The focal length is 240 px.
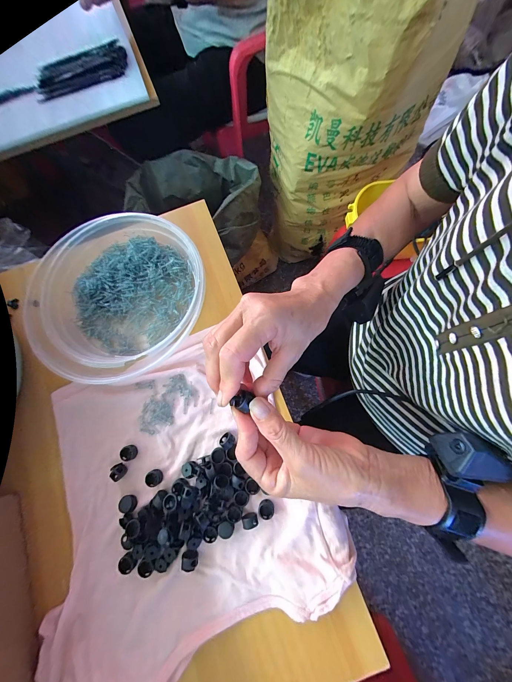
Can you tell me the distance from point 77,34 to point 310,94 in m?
0.56

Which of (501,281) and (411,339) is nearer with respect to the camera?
(501,281)

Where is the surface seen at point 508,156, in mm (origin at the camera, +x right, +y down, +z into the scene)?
(183, -134, 177)

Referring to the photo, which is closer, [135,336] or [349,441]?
[349,441]

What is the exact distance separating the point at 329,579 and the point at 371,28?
71.1 centimetres

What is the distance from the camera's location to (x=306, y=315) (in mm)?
204

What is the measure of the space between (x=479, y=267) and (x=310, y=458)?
19.2 centimetres

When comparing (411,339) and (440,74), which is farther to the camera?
(440,74)

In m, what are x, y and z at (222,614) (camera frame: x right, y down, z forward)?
(-0.035, 0.279, 0.249)

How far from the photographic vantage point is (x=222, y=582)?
0.843 feet

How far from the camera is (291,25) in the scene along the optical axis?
1.348 ft

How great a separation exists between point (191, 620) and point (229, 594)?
44 millimetres

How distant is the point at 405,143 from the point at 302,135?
260mm

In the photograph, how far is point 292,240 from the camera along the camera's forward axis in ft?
2.70

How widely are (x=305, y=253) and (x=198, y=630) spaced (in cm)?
89.5

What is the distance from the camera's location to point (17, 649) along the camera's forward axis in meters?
0.23

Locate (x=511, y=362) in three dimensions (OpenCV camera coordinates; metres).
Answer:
(0.178, 0.015, 0.171)

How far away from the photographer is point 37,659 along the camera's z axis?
24.1 centimetres

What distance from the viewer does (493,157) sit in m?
0.19

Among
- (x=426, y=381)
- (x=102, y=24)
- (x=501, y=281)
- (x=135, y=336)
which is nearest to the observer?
(x=501, y=281)

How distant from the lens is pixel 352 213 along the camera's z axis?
56.0cm

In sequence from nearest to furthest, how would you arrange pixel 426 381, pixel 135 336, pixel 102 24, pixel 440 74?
1. pixel 426 381
2. pixel 135 336
3. pixel 440 74
4. pixel 102 24

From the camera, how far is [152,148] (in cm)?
63.4
